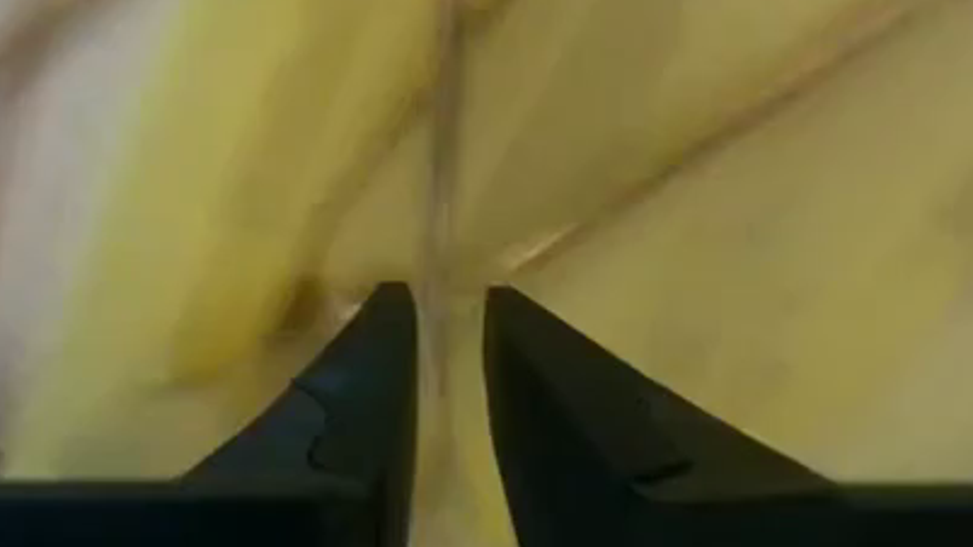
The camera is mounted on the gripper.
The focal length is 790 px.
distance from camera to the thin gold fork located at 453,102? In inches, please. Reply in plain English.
About 7.8 inches.
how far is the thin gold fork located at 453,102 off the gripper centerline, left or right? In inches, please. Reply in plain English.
My estimate is 0.3 inches right.
